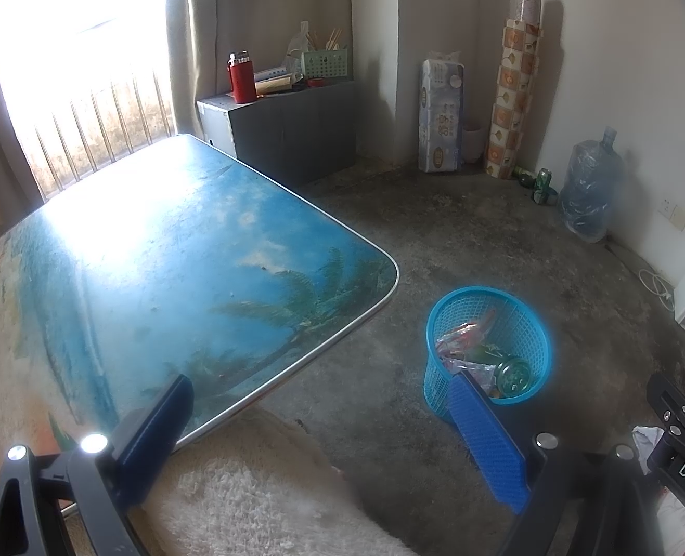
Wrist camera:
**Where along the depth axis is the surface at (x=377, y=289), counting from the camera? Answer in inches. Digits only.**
10.0

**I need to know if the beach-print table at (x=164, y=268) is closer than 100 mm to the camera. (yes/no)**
No

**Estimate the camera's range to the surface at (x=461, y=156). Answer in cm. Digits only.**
134.9

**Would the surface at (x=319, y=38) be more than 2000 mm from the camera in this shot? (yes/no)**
No

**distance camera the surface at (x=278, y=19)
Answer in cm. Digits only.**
98.3

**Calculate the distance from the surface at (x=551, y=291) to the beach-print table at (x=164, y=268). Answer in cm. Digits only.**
104.7

